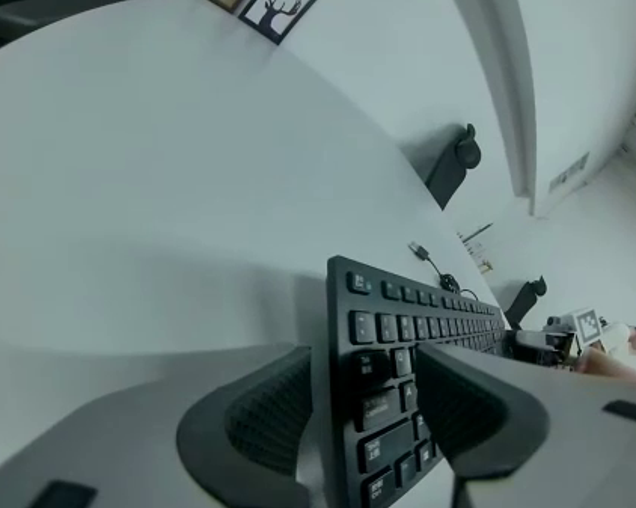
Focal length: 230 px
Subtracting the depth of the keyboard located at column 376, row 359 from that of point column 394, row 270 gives 12.9 centimetres.
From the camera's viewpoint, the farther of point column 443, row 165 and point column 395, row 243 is point column 443, row 165.
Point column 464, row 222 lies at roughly 180.5 centimetres from the camera.
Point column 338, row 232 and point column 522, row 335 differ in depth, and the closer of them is point column 338, row 232.
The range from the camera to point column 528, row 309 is 178.1 centimetres.
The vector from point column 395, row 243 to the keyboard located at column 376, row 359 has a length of 19.5 centimetres.
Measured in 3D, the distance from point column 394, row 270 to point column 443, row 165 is 94.7 centimetres.
